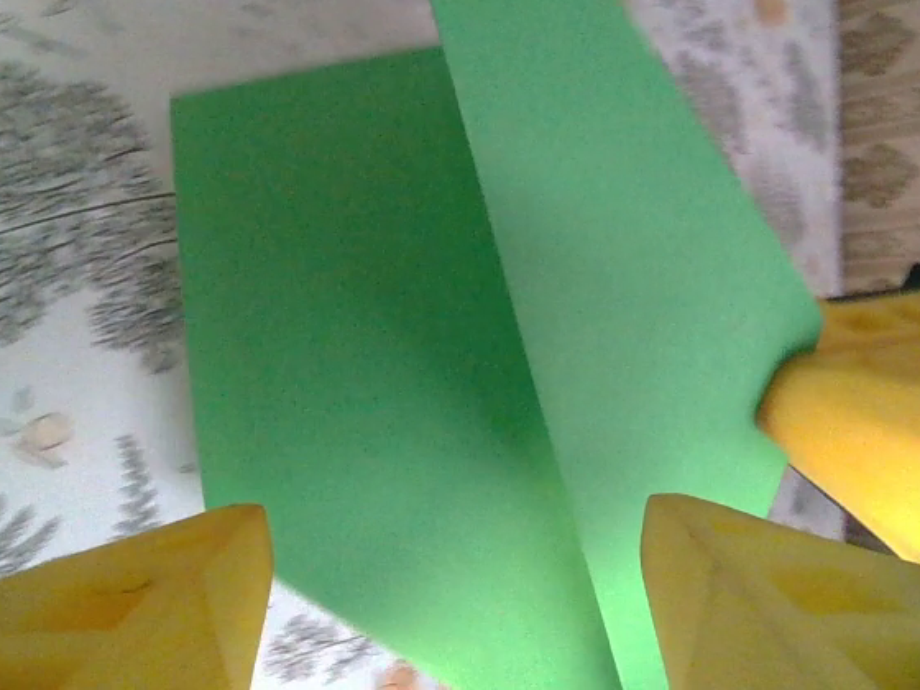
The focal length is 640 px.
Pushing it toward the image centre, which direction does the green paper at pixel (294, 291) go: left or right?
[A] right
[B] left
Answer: A
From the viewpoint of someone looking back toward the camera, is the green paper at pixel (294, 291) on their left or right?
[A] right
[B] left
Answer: A
